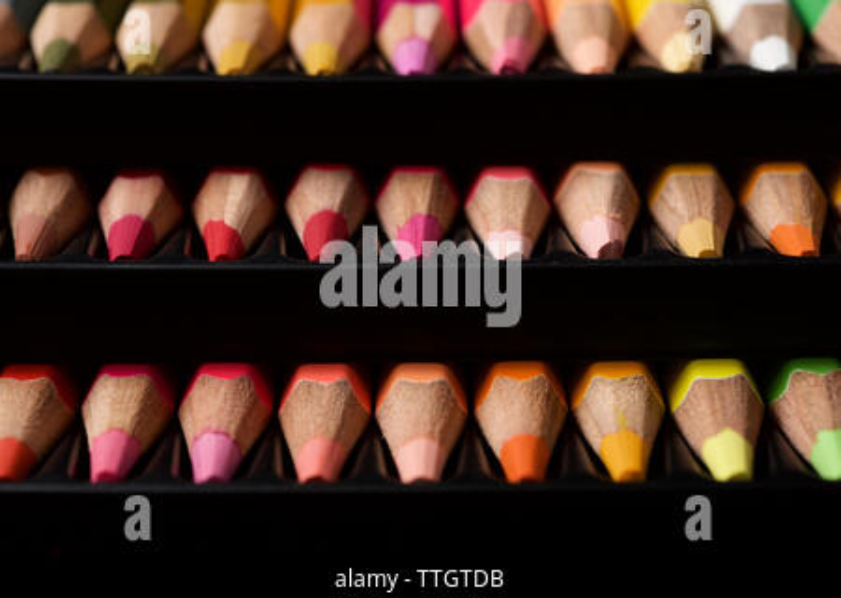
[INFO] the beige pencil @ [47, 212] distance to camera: 106 millimetres.
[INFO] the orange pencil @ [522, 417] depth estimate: 104 millimetres.
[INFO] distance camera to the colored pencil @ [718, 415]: 104 millimetres.
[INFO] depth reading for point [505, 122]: 107 millimetres.
